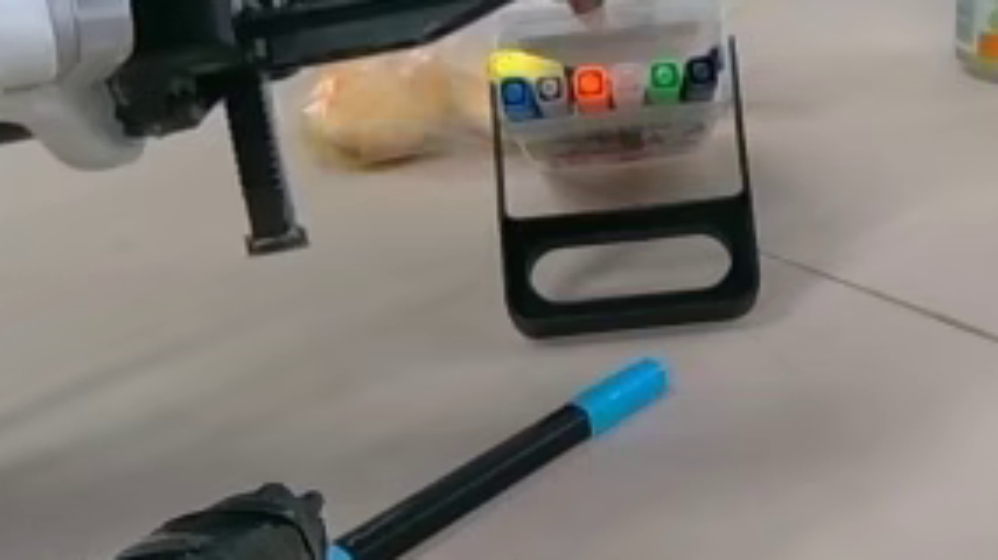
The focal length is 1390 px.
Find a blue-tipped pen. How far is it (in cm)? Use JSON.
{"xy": [600, 407], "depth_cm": 36.6}
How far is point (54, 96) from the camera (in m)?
0.260
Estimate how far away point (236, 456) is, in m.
0.382
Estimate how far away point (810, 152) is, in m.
0.520
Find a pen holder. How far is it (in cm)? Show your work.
Position in the image: (625, 96)
Edge pixels: (607, 2), (636, 326)
Apparent size = √((636 − 607)² + (326 − 2)²) = 325 px
Physical size ≈ 9.9 cm
Distance = focal length × physical size / apparent size = 1390 × 9.9 / 325 = 42.3 cm
